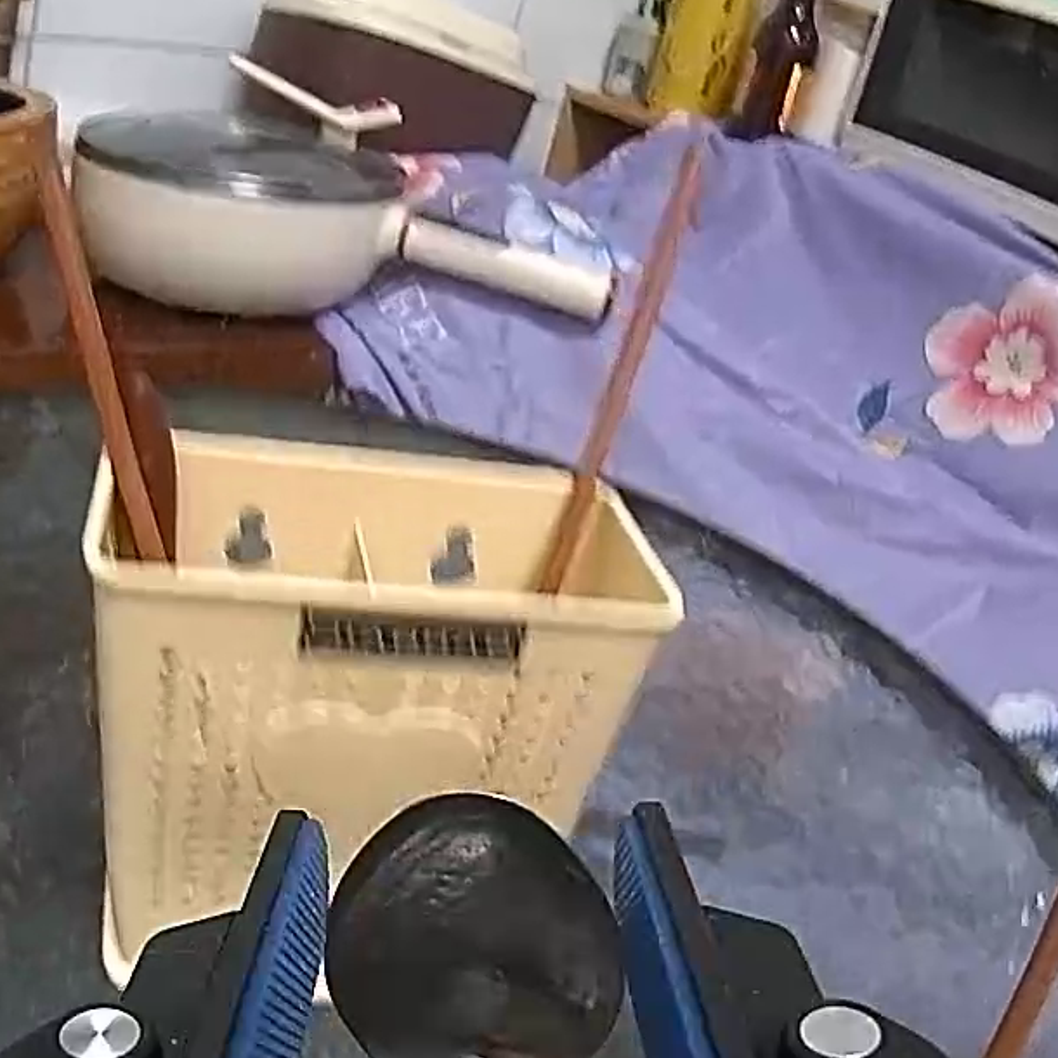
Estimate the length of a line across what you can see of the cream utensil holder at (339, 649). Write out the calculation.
Physical span: about 13.4 cm
Opposite edges: (97, 709), (641, 680)
Span in pixels = sqrt((641 - 97)^2 + (709 - 680)^2) = 545 px
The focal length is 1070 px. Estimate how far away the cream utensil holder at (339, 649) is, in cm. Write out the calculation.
Distance from the camera = focal length * physical span / span in pixels = 1070 * 13.4 / 545 = 26.3 cm
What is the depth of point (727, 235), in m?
1.057
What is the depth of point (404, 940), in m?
0.113
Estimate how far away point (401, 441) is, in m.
0.708
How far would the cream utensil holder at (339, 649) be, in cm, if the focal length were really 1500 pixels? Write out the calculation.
Distance from the camera = focal length * physical span / span in pixels = 1500 * 13.4 / 545 = 36.9 cm
